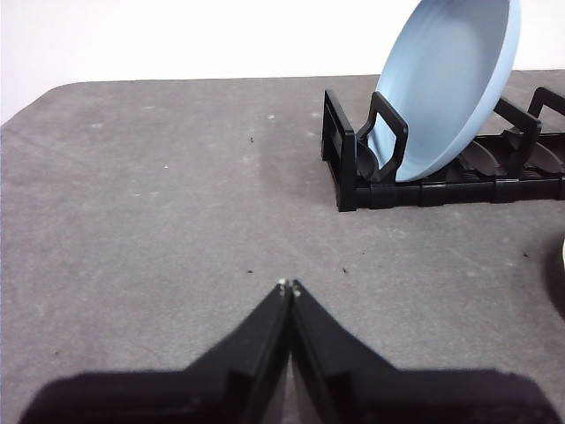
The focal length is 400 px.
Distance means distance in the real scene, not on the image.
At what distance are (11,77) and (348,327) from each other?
2.377ft

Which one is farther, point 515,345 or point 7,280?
point 7,280

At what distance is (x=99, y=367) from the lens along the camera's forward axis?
0.236 m

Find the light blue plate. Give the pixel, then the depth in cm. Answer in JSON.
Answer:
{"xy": [446, 83], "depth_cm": 37.1}

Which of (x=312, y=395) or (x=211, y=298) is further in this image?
(x=211, y=298)

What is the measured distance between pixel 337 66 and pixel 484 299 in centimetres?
55.9

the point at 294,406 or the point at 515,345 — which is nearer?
the point at 294,406

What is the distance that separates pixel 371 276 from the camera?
0.297m

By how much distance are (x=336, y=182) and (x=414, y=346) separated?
0.187 meters

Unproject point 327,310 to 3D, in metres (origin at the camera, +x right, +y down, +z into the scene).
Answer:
(0.026, 0.066, 0.270)

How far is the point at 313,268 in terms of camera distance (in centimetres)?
30.4

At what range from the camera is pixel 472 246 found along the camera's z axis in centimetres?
32.6

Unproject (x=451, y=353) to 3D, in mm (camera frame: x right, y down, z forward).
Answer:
(98, 85, 243)

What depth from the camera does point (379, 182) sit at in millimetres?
366

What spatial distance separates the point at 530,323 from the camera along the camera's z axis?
261 mm

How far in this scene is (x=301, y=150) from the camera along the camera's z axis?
47.3 cm

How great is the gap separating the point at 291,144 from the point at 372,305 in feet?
0.866

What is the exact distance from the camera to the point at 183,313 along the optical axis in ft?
0.881

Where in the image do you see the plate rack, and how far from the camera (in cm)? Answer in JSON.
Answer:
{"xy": [441, 177], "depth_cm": 37.3}
